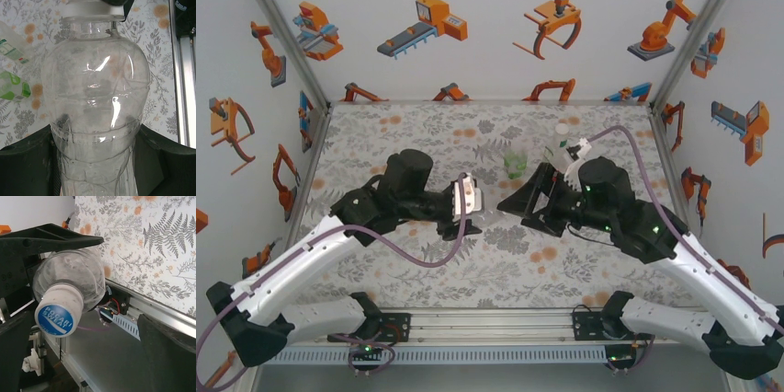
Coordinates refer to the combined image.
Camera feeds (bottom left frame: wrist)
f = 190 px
Query: Where does the blue-topped cap at (57, 316) sit laterally compared with the fingertips (m)?
Result: left by 0.017
